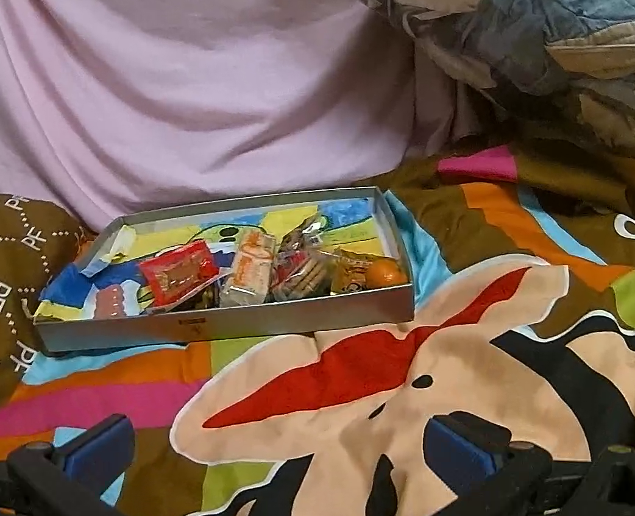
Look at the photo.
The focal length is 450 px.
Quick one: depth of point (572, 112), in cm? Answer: roughly 43.3 cm
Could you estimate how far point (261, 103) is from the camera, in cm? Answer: roughly 61.6 cm
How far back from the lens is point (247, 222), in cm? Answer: roughly 57.2 cm
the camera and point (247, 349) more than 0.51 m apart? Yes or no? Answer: no
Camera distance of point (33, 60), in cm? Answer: roughly 55.2 cm
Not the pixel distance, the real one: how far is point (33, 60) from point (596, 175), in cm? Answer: roughly 78.2 cm
